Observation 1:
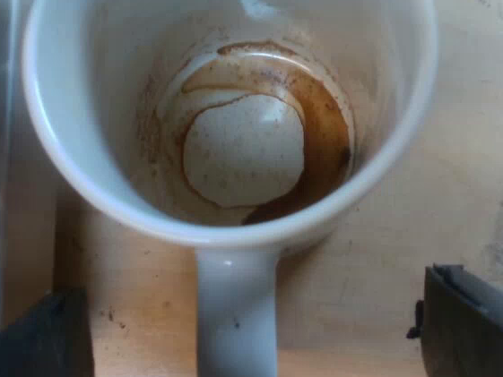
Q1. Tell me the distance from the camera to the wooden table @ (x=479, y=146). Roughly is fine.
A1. 0.20 m

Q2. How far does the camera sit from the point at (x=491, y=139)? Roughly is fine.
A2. 0.20 m

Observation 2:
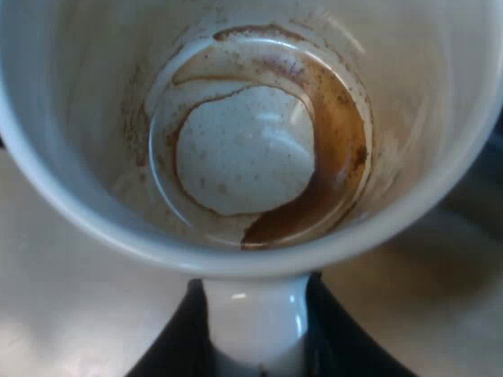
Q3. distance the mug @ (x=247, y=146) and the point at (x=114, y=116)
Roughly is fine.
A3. 0.04 m

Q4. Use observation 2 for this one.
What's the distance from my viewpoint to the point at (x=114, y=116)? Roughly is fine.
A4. 0.13 m

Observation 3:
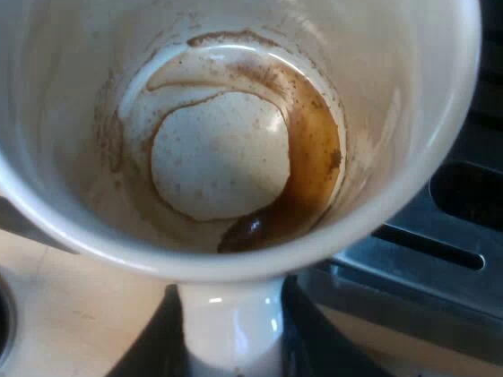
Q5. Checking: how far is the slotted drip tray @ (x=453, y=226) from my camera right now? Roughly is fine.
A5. 0.18 m

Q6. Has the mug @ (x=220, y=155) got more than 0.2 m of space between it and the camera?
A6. No

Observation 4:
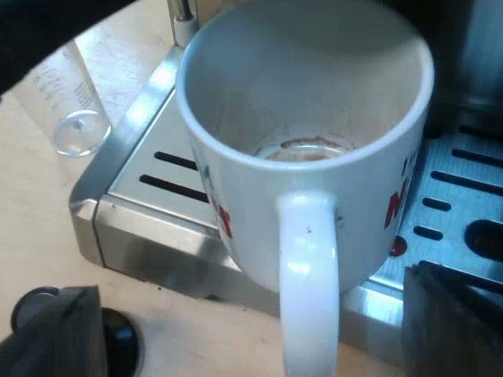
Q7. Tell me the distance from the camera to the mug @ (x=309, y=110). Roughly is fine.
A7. 0.23 m

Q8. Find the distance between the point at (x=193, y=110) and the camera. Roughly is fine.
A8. 0.18 m

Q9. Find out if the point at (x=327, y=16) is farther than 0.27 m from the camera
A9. No

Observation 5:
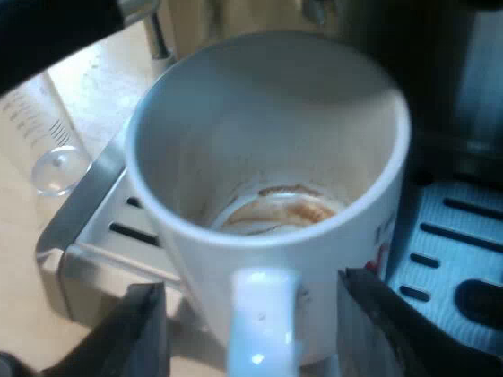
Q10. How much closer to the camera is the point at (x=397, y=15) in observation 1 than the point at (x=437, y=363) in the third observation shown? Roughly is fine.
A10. 0.06 m

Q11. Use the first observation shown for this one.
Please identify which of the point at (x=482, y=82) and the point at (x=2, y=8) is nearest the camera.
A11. The point at (x=2, y=8)

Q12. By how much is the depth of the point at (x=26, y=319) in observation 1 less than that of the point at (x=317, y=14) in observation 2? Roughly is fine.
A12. 0.05 m

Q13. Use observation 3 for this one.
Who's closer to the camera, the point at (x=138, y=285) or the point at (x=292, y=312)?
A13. The point at (x=292, y=312)

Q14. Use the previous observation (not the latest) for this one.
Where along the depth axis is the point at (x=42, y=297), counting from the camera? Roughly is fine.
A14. 0.23 m

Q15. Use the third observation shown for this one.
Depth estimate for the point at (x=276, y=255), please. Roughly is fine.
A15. 0.08 m

